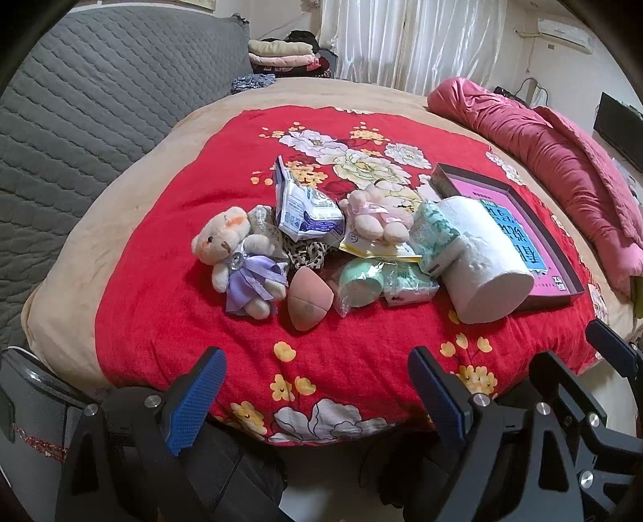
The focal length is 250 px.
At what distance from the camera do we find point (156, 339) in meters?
0.181

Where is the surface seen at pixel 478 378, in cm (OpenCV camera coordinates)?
(15.8, 9.7, 19.5)

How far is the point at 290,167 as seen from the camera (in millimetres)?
378

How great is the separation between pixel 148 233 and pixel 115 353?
157 millimetres

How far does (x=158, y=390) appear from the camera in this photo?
0.551ft

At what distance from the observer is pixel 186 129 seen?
551 mm

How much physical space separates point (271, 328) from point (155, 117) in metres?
0.751

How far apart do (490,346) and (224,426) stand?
0.916ft

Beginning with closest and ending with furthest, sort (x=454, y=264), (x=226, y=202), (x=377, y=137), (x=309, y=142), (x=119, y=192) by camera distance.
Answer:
(x=454, y=264), (x=226, y=202), (x=119, y=192), (x=309, y=142), (x=377, y=137)

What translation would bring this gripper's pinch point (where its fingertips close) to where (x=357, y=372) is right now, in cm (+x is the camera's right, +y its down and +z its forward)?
(3.2, 4.2, 6.3)

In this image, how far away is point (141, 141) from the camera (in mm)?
459

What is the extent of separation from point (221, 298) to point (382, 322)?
0.150 meters

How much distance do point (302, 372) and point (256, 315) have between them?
6.1 cm

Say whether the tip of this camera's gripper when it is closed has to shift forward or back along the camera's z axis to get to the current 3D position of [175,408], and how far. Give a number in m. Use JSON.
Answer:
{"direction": "back", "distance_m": 0.066}

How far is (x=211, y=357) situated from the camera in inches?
3.95

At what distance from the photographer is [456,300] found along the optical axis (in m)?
0.214

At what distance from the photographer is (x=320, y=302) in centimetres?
20.0

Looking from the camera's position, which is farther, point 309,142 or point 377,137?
point 377,137

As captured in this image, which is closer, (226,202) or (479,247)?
(479,247)

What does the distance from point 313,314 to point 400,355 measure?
0.275 ft

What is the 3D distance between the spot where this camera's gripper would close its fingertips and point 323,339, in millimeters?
77

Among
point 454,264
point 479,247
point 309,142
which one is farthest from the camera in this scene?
point 309,142

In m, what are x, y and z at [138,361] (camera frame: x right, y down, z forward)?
(-0.160, 0.072, 0.167)

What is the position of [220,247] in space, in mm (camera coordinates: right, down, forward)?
(-81, -27, 190)

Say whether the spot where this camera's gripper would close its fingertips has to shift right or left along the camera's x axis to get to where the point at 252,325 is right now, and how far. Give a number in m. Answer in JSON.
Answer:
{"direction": "left", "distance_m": 0.057}

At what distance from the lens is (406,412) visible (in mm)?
197

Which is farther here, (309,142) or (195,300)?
(309,142)
